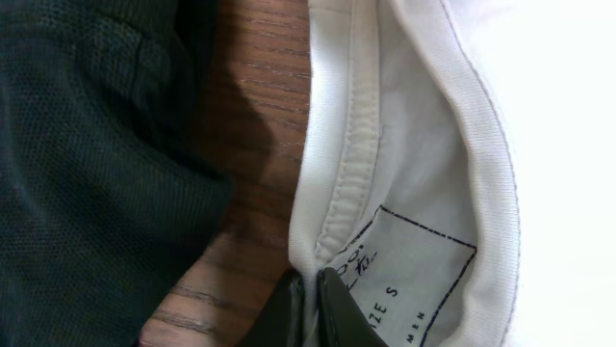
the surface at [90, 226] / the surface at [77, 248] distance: 6 mm
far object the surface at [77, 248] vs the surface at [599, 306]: the surface at [599, 306]
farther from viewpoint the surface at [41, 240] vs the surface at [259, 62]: the surface at [259, 62]
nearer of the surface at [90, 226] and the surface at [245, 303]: the surface at [90, 226]
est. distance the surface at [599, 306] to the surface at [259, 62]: 130 mm
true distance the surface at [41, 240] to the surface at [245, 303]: 56 mm
